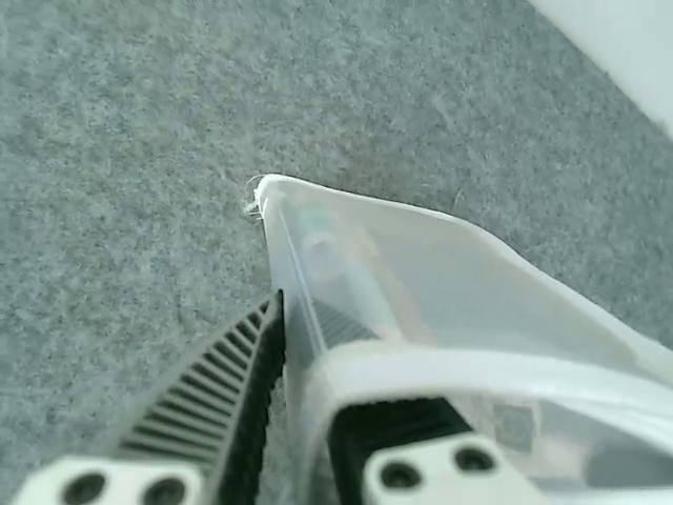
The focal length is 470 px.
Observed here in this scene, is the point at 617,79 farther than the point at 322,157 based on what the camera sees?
Yes

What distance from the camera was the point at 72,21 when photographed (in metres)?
0.245

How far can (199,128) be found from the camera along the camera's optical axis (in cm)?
26.0

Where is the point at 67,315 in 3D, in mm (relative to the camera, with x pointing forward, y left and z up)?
(230, 130, -28)

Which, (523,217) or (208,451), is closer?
(208,451)

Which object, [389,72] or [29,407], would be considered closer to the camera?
[29,407]

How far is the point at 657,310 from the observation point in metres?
0.351

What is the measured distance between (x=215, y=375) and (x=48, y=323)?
16.7 centimetres

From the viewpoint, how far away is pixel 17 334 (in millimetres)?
223

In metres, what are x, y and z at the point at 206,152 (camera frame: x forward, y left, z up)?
(0.260, 0.071, 0.058)

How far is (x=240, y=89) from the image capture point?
10.62 inches

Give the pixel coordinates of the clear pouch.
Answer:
[442, 285]

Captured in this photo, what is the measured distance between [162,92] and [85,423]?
0.173 meters

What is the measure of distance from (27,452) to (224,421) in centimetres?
18.8

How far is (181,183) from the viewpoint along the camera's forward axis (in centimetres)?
25.4

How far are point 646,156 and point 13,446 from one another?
1.462 ft

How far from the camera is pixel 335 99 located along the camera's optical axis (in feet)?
0.946

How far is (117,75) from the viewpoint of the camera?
24.9cm
